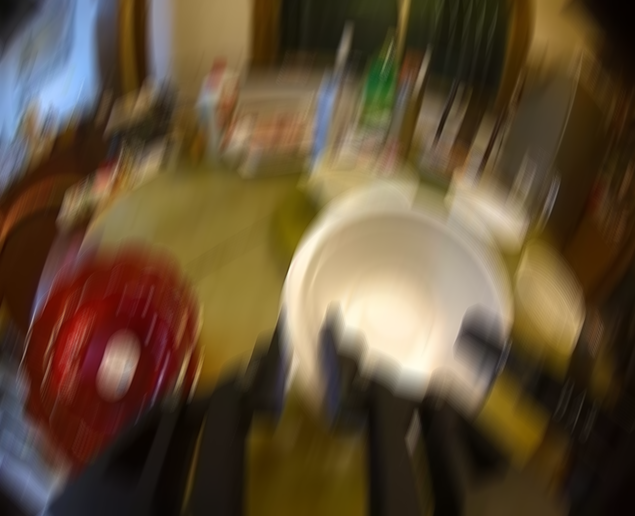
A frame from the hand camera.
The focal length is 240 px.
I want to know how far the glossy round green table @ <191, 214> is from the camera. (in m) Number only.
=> 0.35
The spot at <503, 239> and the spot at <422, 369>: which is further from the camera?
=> spot at <503, 239>
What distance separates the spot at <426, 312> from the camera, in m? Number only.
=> 0.15
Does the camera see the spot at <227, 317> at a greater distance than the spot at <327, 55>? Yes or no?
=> no
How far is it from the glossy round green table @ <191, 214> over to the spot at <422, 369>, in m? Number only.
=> 0.36
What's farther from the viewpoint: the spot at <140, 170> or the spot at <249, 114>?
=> spot at <249, 114>
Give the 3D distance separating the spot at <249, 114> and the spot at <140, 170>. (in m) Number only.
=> 0.51
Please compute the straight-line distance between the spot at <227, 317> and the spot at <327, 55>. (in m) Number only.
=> 1.75
